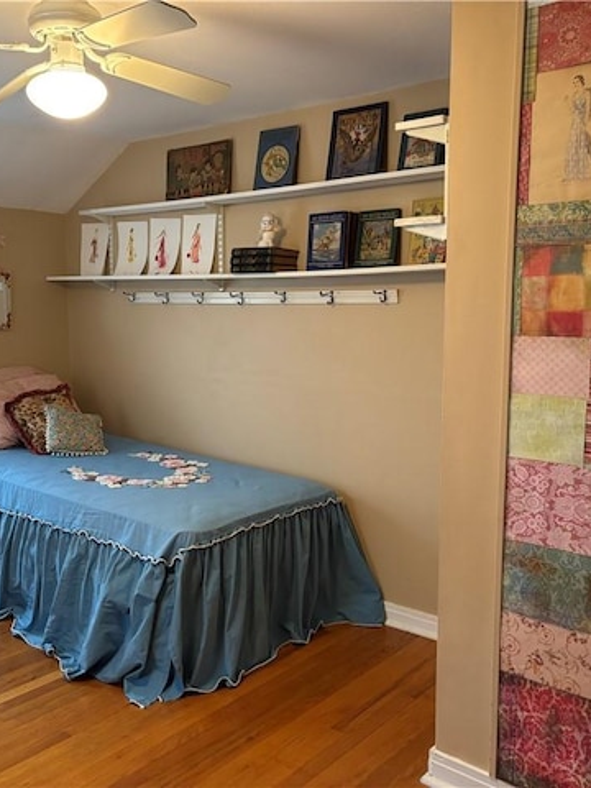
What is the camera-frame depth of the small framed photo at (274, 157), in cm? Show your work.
Edges: (279, 127), (274, 187)
Physical span across the line of sight ~ 28.6 cm
Span in the image = sqrt((279 - 274)**2 + (187 - 127)**2) = 60 px
Focal length ~ 760 px
Distance from the camera = focal length * physical span / span in the image = 760 * 28.6 / 60 = 362.3 cm
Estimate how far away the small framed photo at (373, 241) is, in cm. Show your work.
Edges: (375, 209), (375, 267)
Physical span across the line of sight ~ 24.8 cm
Span in the image = 267 - 209 = 58 px
Distance from the camera = focal length * physical span / span in the image = 760 * 24.8 / 58 = 325.0 cm
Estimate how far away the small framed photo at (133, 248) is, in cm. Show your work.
Edges: (132, 220), (130, 276)
Physical span across the line of sight ~ 31.4 cm
Span in the image = sqrt((132 - 130)**2 + (276 - 220)**2) = 56 px
Distance from the camera = focal length * physical span / span in the image = 760 * 31.4 / 56 = 426.1 cm
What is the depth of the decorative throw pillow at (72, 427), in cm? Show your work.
Edges: (44, 430), (103, 430)
Physical span across the line of sight ~ 30.6 cm
Span in the image = 103 - 44 = 59 px
Distance from the camera = focal length * physical span / span in the image = 760 * 30.6 / 59 = 394.2 cm
